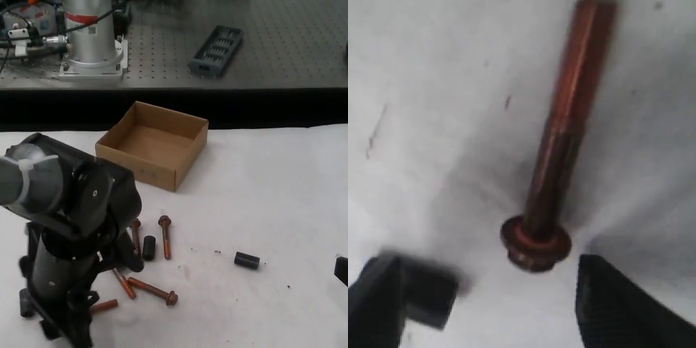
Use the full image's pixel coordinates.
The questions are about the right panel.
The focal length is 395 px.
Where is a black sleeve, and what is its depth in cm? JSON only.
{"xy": [430, 296], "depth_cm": 14.8}
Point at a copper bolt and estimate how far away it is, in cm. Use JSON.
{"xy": [553, 168], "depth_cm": 10.7}
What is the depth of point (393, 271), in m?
0.10
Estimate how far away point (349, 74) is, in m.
0.12
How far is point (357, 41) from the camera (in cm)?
11.0
